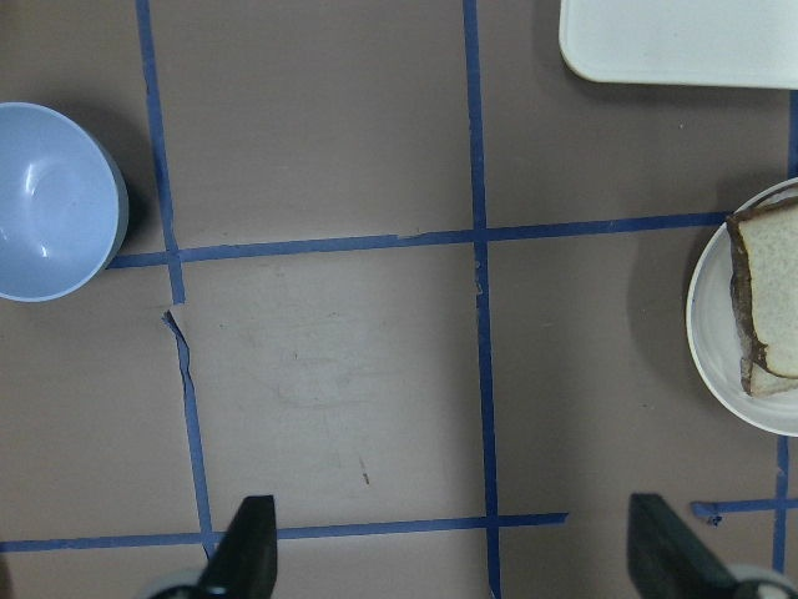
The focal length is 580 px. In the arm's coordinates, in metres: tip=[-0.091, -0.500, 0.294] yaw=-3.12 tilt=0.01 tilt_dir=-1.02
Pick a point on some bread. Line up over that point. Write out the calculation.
Bread: at (763, 231)
Going straight down, the gripper lands at: (422, 333)
Offset right in the picture ≈ 0.234 m
Offset up in the picture ≈ 0.075 m
Picture right, in the arm's axes = (cos(yaw), sin(yaw)) = (cos(-3.12), sin(-3.12)) = (-1.000, -0.022)
Picture up, in the arm's axes = (-sin(yaw), cos(yaw)) = (0.022, -1.000)
Move = offset right * picture right + offset up * picture up = 0.234 * (-1.000, -0.022) + 0.075 * (0.022, -1.000) = (-0.232, -0.080) m
Target = tip + move = (-0.091, -0.500) + (-0.232, -0.080) = (-0.323, -0.580) m
Distance to move = sqrt((-0.232)^2 + (-0.080)^2) = 0.245 m
Lined up already (within 0.02 m)? 0.245 >= 0.02, so no
